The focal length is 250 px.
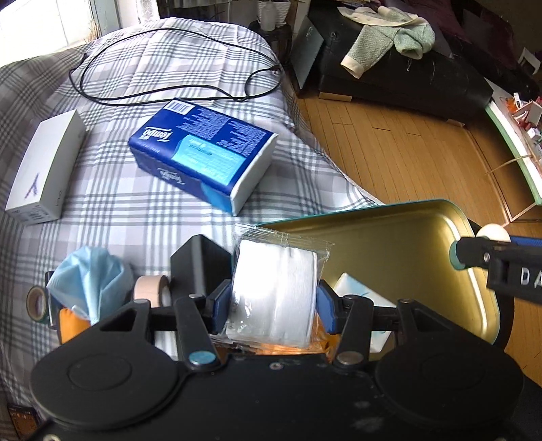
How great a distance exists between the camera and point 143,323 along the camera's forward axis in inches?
2.94

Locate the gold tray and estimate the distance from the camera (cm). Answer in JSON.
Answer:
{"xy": [390, 234], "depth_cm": 29.1}

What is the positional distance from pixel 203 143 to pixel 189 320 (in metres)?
0.222

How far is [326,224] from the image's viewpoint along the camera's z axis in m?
0.280

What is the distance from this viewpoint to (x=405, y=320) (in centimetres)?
7.9

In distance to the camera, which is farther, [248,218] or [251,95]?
[251,95]

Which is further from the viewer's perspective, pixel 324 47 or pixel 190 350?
pixel 324 47

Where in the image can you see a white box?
(44,173)

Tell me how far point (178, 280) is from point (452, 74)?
1.280 m

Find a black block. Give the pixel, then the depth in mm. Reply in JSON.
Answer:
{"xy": [200, 265], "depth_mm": 197}

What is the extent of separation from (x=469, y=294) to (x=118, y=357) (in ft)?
1.176

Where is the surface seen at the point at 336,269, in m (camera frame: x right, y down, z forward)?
(0.064, 0.050, 0.270)

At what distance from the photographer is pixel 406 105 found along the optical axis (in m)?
1.009

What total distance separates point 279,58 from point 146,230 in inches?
42.97

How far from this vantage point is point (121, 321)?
7.7cm

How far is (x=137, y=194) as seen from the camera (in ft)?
0.940

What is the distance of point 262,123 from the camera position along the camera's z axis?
13.30 inches

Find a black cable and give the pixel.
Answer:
[169,85]

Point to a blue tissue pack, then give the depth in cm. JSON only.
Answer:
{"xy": [203, 153], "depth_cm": 25.1}

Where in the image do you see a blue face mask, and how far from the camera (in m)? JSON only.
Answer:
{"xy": [91, 278], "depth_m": 0.188}

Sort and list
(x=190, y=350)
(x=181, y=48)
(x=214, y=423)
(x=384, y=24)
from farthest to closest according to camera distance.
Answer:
(x=384, y=24) > (x=181, y=48) > (x=190, y=350) > (x=214, y=423)

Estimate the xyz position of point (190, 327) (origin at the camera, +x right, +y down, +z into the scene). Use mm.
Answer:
(-28, 34, 74)

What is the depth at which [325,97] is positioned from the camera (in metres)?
0.998
